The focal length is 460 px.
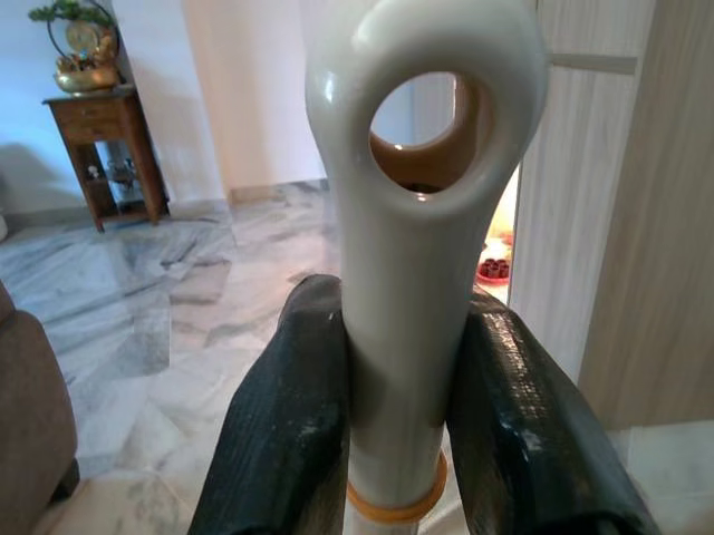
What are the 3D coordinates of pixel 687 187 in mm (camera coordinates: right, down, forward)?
(543, -129, 760)

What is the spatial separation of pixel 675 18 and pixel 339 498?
0.80 m

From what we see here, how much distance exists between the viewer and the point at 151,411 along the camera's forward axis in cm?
119.2

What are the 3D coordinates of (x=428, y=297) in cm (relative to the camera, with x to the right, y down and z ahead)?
(0.9, 0.4, 6.4)

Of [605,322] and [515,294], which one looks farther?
[515,294]

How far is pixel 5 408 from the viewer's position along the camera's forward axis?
78.2cm

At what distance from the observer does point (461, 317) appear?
0.230 ft

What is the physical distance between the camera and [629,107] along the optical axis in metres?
0.72

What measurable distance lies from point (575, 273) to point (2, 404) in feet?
3.57

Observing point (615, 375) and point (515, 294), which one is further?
point (515, 294)

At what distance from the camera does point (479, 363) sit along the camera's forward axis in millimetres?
69

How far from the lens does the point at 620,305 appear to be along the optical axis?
0.86m

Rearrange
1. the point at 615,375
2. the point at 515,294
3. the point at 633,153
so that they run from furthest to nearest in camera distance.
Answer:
the point at 515,294
the point at 615,375
the point at 633,153

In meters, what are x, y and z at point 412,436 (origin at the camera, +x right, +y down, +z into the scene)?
(0.009, 0.032, 0.084)

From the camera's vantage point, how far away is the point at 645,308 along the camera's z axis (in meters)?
0.86

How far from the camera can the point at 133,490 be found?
0.98 meters

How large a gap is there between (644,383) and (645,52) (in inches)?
25.85

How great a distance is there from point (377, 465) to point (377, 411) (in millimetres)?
18

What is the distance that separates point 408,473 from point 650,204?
0.84 meters

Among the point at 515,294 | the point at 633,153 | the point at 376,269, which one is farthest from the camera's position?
the point at 515,294

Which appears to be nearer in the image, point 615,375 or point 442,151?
point 442,151

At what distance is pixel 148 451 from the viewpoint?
1.08m

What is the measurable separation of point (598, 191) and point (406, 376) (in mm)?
878
